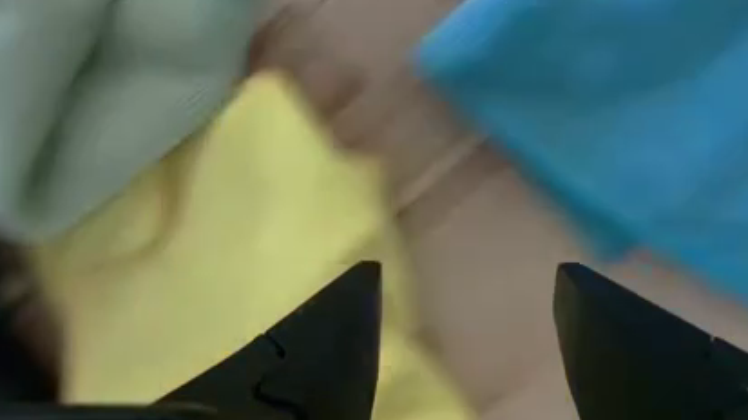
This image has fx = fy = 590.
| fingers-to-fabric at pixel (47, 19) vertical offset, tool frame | 4.3 centimeters up. |
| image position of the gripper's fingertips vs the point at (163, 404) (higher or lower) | Higher. |
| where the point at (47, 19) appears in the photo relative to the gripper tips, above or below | Above. |
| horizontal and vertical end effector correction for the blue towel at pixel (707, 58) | 9.1 centimeters to the right and 2.8 centimeters up. |
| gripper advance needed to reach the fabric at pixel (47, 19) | 10.1 centimeters. |
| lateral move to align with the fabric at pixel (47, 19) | 13.4 centimeters to the left. |
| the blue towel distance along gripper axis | 11.7 centimeters. |
